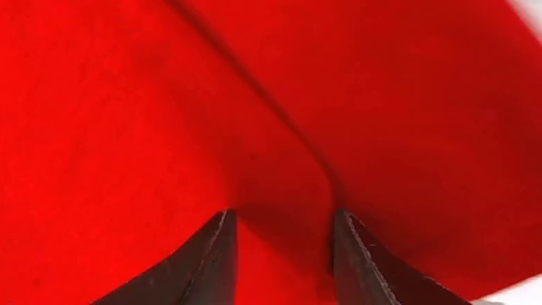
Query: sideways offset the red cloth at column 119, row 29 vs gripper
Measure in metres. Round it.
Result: Maybe 0.04 metres to the left.
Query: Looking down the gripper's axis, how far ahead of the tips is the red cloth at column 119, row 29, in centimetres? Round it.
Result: Close to 4 centimetres.
